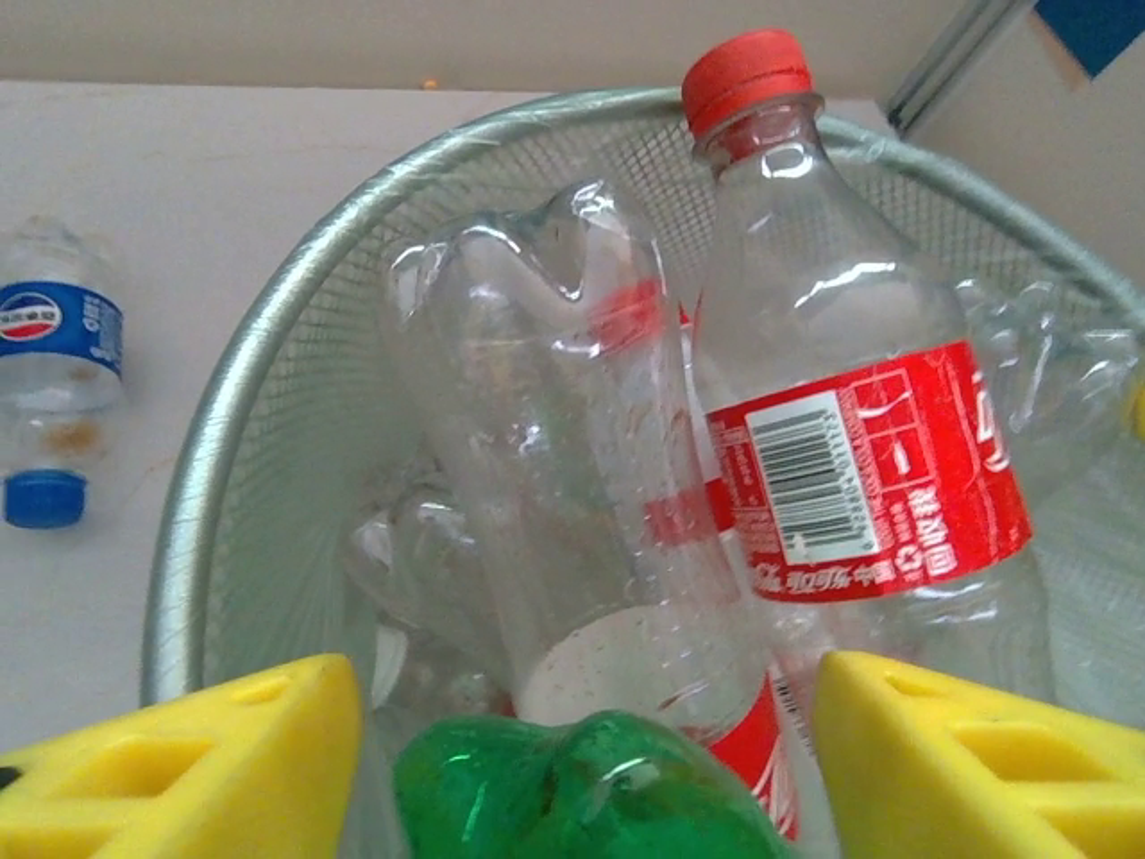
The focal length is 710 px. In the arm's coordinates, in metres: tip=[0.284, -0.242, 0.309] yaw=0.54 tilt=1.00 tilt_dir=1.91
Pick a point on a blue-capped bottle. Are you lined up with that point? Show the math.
Blue-capped bottle: at (61, 326)
Where the gripper would land, going straight down: (402, 792)
Gap right in the picture ≈ -0.188 m
Gap up in the picture ≈ 0.193 m
Picture right, in the arm's axes = (cos(yaw), sin(yaw)) = (cos(0.54), sin(0.54)) = (0.858, 0.514)
Picture up, in the arm's axes = (-sin(yaw), cos(yaw)) = (-0.514, 0.858)
Move = gap right * picture right + gap up * picture up = -0.188 * (0.858, 0.514) + 0.193 * (-0.514, 0.858) = (-0.261, 0.069) m
New position = tip + move = (0.284, -0.242) + (-0.261, 0.069) = (0.023, -0.173) m
Length of the move = sqrt((-0.261)^2 + 0.069^2) = 0.270 m
Lined up (within 0.02 m)? 0.270 >= 0.02, so no
